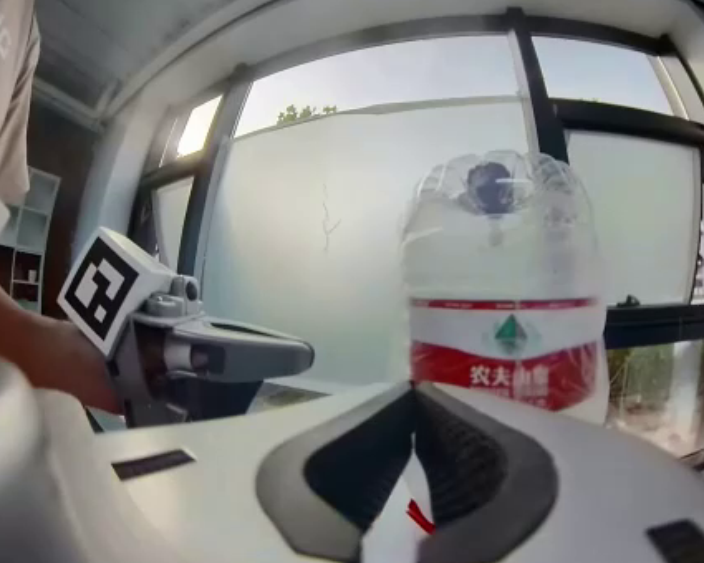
camera depth of the jug: 177 millimeters
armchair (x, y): Armchair not visible
the surface at (635, 363) camera range: 686 millimeters
